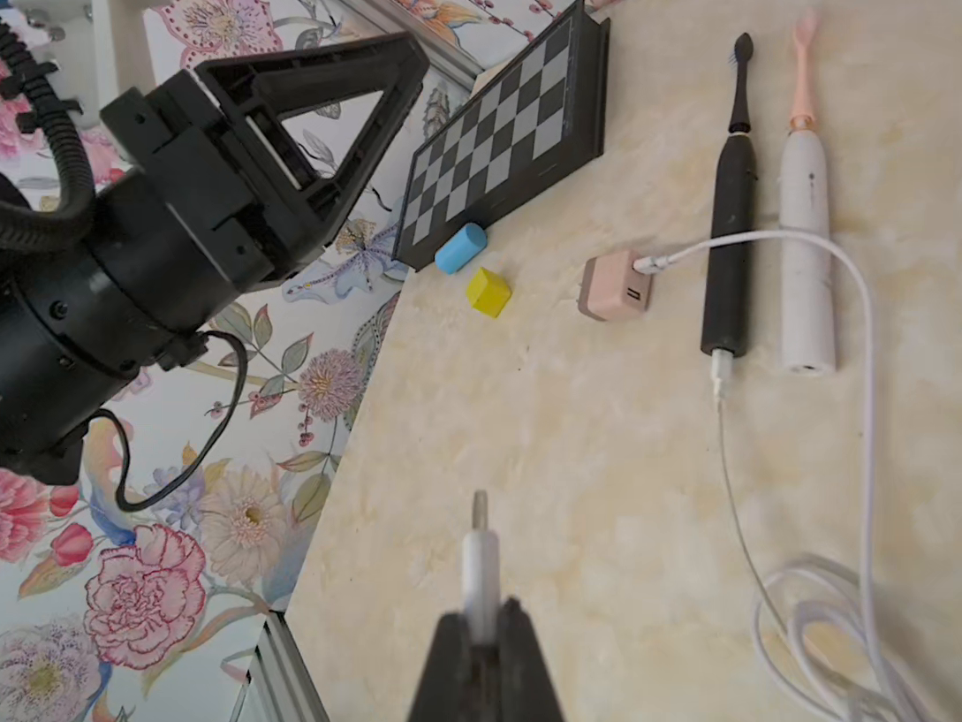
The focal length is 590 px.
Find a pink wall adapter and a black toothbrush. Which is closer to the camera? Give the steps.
Pink wall adapter: pixel (616, 291), depth ≈ 40.3 cm
Black toothbrush: pixel (739, 170), depth ≈ 36.3 cm
Depths: 36.3 < 40.3
Answer: black toothbrush
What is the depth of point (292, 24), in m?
0.751
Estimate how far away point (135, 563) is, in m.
0.699
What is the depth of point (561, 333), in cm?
48.2
